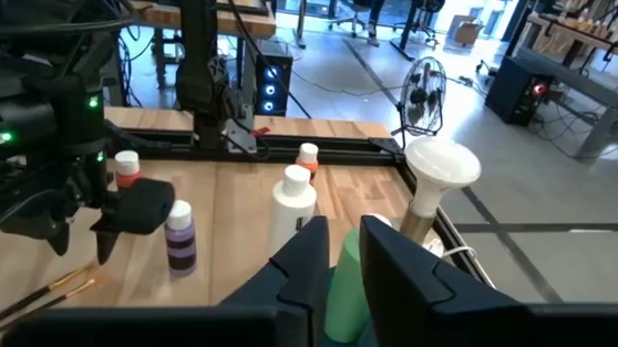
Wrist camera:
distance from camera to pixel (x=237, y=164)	65 cm
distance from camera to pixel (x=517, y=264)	177 cm
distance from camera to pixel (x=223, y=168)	64 cm
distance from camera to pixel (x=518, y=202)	221 cm
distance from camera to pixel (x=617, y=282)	176 cm
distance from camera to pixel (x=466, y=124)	307 cm
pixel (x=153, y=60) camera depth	285 cm
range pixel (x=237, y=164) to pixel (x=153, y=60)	260 cm
